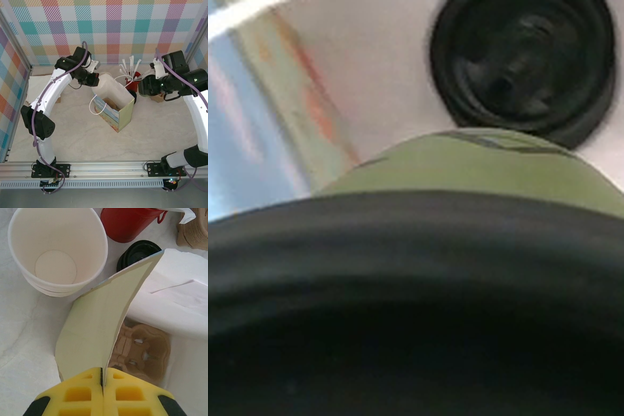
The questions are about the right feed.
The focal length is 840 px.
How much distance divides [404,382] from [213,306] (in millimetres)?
14

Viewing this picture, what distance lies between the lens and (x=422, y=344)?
57 mm

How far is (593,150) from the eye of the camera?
44.1cm

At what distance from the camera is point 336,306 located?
5.7 cm

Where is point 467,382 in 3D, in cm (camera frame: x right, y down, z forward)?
(0.3, 1.1, 5.4)

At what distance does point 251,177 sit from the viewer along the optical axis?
0.235 metres

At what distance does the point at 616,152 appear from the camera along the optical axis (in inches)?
17.32

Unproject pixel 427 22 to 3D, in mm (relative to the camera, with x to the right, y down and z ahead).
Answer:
(6, -104, 471)

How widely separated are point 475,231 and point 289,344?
0.051 feet

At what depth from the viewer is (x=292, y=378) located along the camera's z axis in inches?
2.19

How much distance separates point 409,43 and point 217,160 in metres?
0.275

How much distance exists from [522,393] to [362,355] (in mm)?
11

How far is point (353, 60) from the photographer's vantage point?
1.560 ft

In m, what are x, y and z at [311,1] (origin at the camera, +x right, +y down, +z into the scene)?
(-0.061, -0.120, 0.486)

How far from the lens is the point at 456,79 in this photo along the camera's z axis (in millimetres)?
409

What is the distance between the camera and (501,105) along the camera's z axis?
1.336ft
